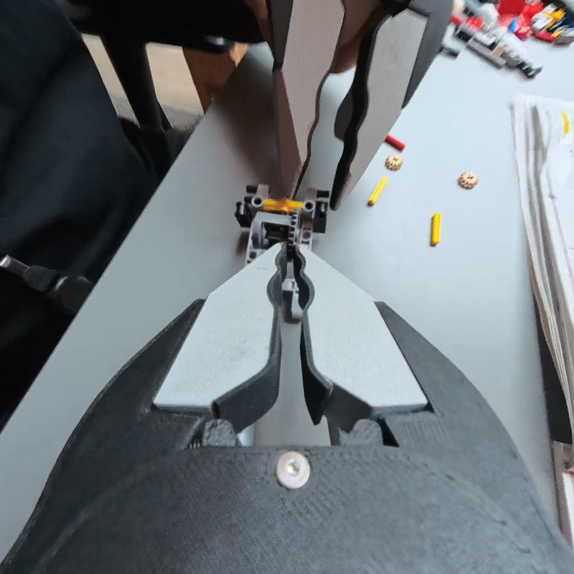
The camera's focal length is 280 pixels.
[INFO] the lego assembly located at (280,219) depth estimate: 16 cm
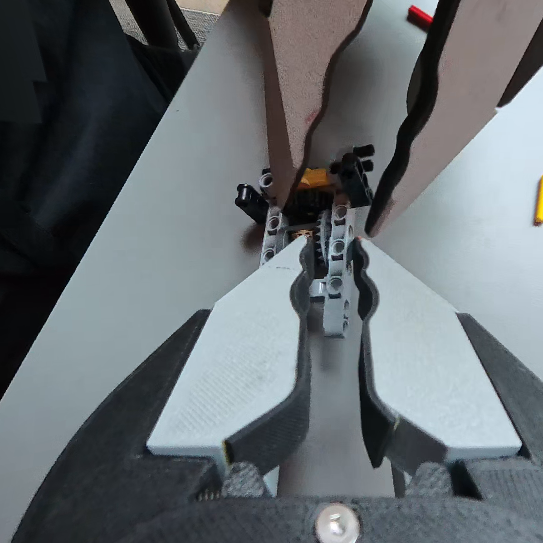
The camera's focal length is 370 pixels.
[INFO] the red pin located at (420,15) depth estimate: 19 cm
